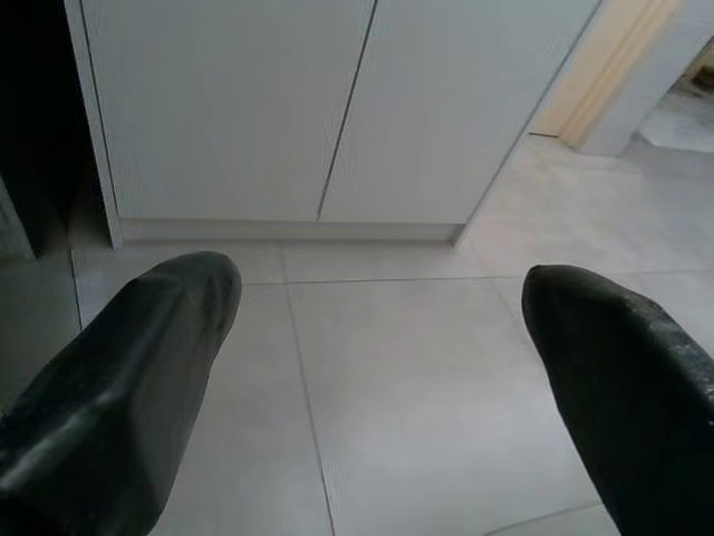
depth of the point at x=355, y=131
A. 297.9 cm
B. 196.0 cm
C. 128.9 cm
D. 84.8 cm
D. 84.8 cm
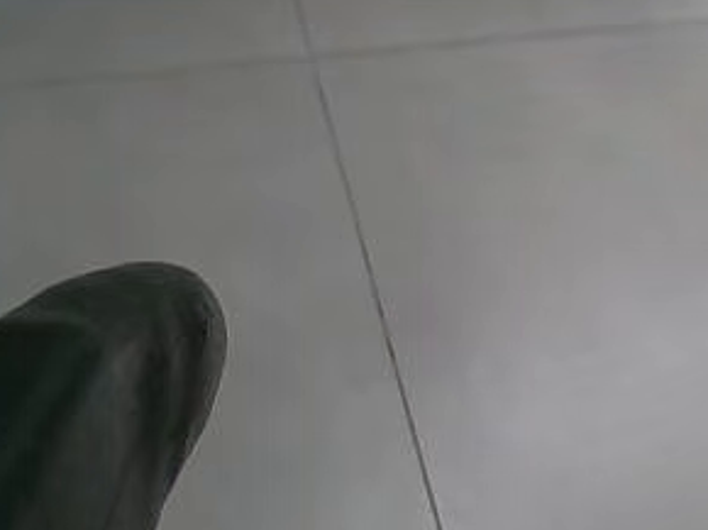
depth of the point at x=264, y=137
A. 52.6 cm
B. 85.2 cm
B. 85.2 cm
